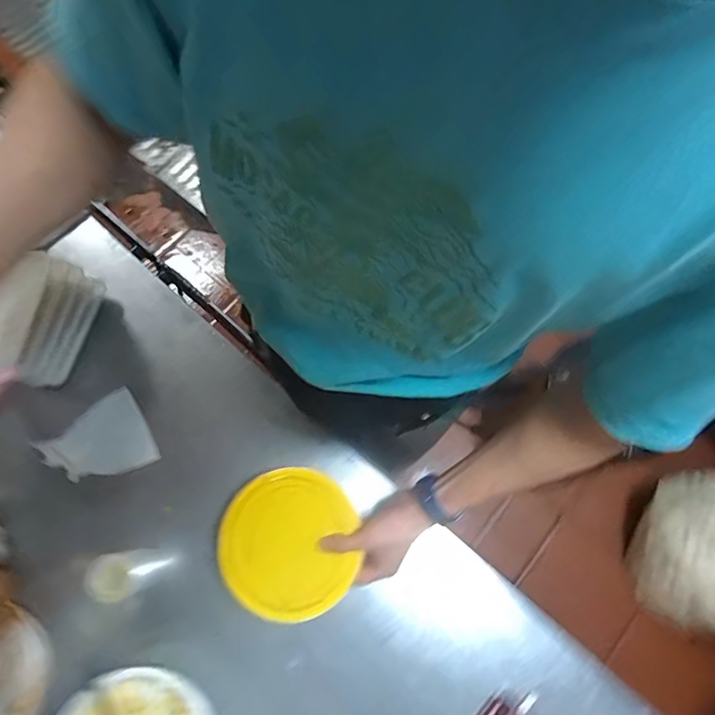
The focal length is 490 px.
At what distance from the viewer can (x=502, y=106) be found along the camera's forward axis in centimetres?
21.4

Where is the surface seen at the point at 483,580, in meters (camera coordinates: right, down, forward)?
(0.169, 0.298, 0.654)

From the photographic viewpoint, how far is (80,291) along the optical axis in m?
0.664

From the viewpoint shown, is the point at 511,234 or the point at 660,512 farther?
the point at 660,512

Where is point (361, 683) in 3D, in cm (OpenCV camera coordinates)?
(0.4, 40.4, 60.4)

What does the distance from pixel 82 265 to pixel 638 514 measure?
4.668 ft

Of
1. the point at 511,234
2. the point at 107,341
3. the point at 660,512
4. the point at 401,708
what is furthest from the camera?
the point at 660,512

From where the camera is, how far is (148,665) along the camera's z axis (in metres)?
0.590

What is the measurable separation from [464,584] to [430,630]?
0.073 m

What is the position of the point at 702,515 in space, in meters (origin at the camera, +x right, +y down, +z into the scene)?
(0.870, 0.400, 1.233)

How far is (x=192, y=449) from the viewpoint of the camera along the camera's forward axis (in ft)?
2.233

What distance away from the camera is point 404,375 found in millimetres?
435

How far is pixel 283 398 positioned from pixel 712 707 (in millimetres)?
1544

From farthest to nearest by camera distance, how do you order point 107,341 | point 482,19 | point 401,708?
point 107,341
point 401,708
point 482,19

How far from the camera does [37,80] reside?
385 mm

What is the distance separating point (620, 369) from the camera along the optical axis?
1.222 feet

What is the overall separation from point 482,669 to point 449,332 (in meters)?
0.495

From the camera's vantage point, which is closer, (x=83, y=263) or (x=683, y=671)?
(x=83, y=263)

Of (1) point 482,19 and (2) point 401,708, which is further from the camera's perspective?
(2) point 401,708

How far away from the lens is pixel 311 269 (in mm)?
370

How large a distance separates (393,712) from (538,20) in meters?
0.695

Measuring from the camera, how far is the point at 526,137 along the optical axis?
0.724ft

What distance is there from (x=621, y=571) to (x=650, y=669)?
24.3 cm
